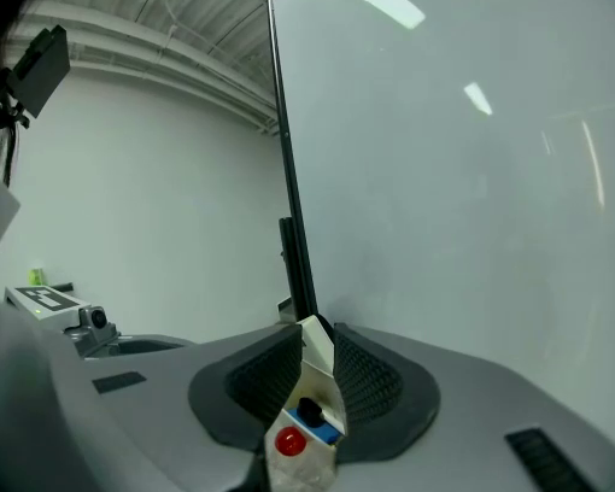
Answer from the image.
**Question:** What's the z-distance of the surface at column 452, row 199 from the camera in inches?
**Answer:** 4.0 inches

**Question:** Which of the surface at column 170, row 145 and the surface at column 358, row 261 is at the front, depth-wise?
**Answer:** the surface at column 358, row 261

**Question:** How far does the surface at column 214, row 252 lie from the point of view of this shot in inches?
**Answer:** 61.1 inches

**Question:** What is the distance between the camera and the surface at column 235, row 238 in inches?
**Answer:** 69.1 inches

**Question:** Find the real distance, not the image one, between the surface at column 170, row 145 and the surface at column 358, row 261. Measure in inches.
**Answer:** 72.7 inches

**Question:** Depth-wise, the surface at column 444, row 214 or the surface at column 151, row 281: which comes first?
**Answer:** the surface at column 444, row 214

